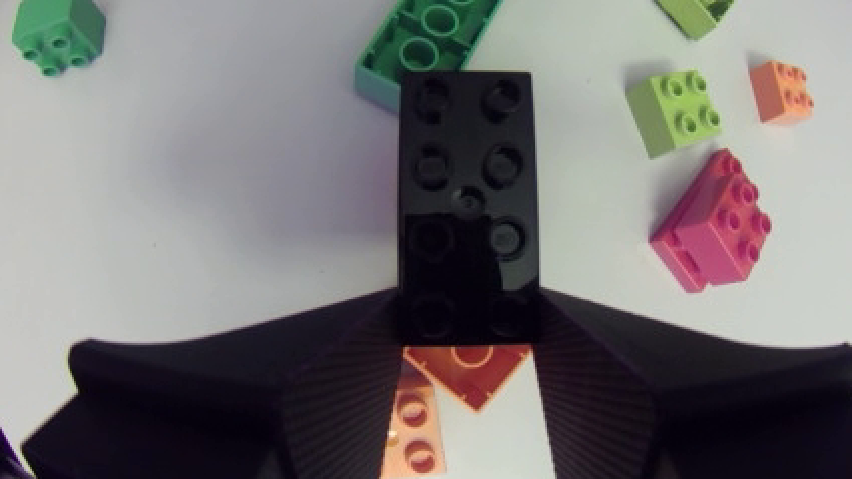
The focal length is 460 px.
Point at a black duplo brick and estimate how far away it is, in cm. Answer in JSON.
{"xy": [466, 169], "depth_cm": 10.6}
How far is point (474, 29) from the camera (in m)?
0.160
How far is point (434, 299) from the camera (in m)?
0.099
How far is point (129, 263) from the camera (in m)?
0.123
